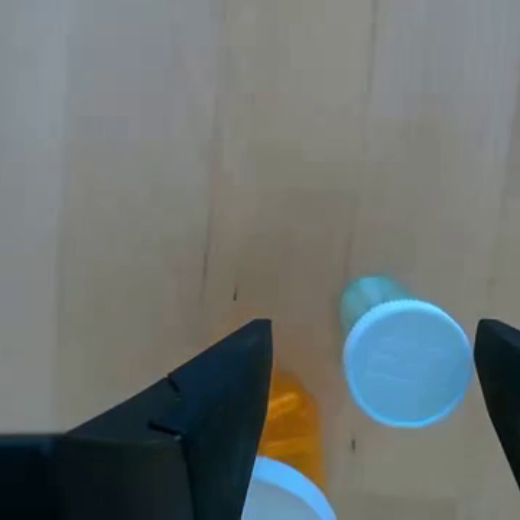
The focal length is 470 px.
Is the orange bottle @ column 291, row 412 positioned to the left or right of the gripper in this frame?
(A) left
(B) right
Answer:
(A) left
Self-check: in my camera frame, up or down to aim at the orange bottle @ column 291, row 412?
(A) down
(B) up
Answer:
(A) down
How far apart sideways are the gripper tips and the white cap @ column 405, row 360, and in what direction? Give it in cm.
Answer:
Right by 0.5 centimetres
